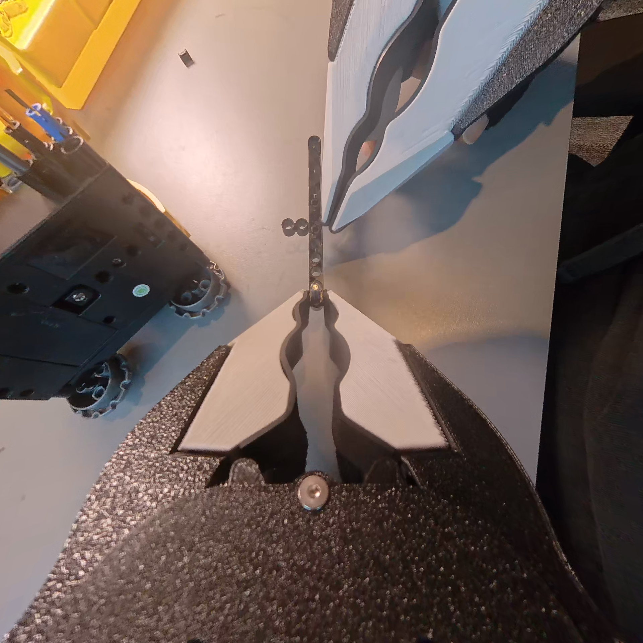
Operator: How far off is the point at (221, 323) from whoever took this picture (m)? Answer in JSON.
Robot: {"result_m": 0.177}
Operator: Which of the point at (61, 445) or the point at (238, 466) is the shorter distance from the camera? Answer in JSON.
Robot: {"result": "point at (238, 466)"}
Operator: Need depth of the point at (180, 249) from the camera. Use m. Answer in JSON.
Robot: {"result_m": 0.132}
Operator: camera to the point at (23, 520) distance pls
Use m. Answer in JSON.
Robot: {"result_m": 0.170}
Operator: is the point at (31, 259) further away than 0.2 metres from cam
Answer in JSON.
Robot: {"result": false}
Operator: I'd like the distance from the camera to the point at (366, 281). Use m. Answer in JSON.
Robot: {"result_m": 0.166}
Operator: What is the true 3D distance from the point at (366, 281) to the point at (180, 249) (m)? Answer in JSON.
Robot: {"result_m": 0.103}
